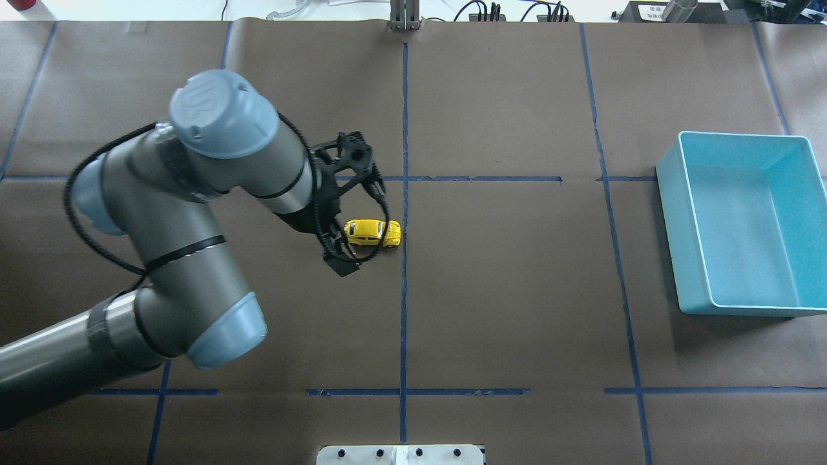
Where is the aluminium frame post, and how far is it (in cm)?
(404, 15), 99.1 cm
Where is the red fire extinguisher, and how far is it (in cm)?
(18, 4), 116.1 cm
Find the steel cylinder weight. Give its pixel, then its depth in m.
(676, 11), 1.076 m
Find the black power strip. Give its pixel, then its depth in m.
(472, 11), 1.185 m
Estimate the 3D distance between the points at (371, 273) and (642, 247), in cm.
51.3
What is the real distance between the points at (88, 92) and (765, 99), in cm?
145.7
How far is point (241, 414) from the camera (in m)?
0.74
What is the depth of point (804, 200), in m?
0.82
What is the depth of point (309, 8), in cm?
119.9
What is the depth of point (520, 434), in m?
0.73
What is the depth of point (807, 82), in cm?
98.7
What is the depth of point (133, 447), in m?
0.72
